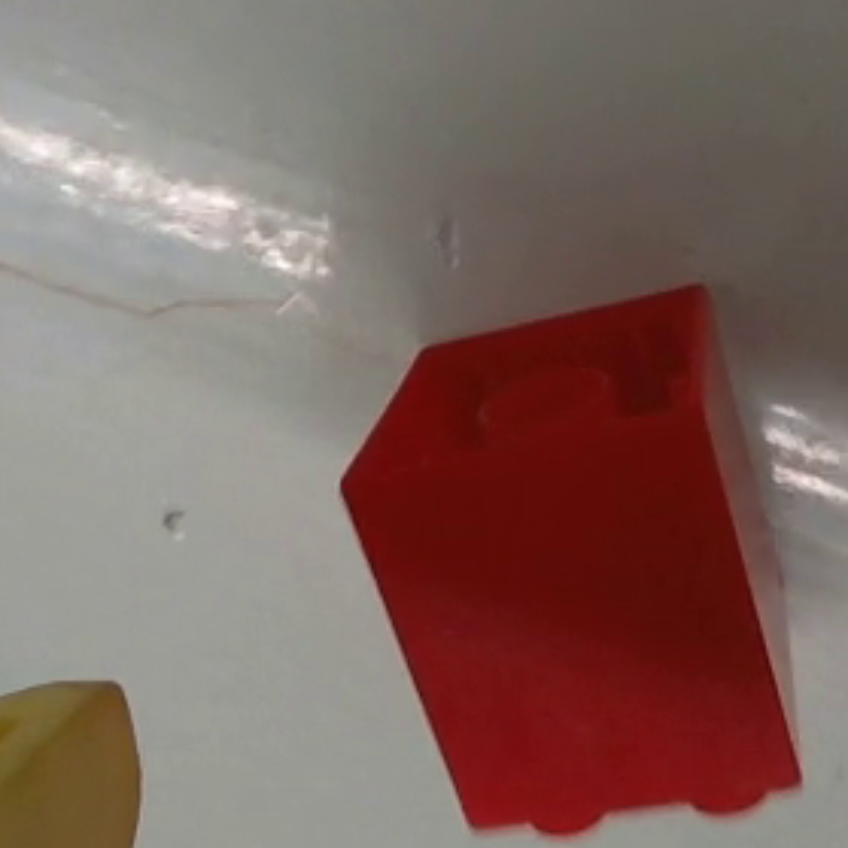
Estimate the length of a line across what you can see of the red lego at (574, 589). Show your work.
Physical size ≈ 4.8 cm
Edge pixels: (512, 329), (627, 808)
Size in the image = √((627 - 512)² + (808 - 329)²) = 493 px
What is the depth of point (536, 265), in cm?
12.5
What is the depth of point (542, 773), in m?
0.108
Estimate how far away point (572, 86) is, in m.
0.118
